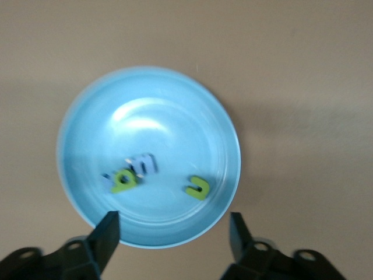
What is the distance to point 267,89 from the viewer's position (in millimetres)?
252

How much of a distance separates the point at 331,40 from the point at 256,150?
143 mm

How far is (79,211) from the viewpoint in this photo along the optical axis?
0.827 feet

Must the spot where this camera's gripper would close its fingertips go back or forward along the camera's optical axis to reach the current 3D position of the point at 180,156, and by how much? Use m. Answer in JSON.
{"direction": "forward", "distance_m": 0.097}

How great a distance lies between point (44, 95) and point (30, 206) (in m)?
0.144

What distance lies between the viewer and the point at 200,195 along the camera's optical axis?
0.256m

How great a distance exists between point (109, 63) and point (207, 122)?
13.1 cm

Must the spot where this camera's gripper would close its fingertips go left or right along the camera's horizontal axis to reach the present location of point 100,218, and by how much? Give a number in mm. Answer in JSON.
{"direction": "left", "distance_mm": 92}

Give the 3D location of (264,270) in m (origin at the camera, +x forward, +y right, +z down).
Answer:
(0.090, 0.030, 0.051)

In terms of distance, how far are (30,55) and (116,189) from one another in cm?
18.5

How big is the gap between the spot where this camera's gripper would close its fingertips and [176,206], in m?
0.105

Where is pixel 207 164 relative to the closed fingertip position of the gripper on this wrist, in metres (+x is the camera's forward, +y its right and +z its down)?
(0.094, 0.032, -0.037)

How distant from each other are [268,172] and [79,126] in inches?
8.77

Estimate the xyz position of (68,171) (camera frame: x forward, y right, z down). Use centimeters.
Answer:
(25.4, -13.6, 3.3)

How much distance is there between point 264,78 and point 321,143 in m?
0.099

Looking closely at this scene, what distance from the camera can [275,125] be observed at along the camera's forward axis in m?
0.257

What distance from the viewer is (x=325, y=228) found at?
10.68 inches

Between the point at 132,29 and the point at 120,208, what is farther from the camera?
the point at 120,208

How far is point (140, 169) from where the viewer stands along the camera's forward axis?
0.264 m

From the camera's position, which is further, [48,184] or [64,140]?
[48,184]

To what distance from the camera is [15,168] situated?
28.3 cm

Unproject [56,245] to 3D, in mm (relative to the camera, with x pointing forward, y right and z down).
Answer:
(296, -175, 137)

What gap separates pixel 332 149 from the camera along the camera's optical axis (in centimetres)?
25.7

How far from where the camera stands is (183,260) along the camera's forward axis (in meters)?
0.289
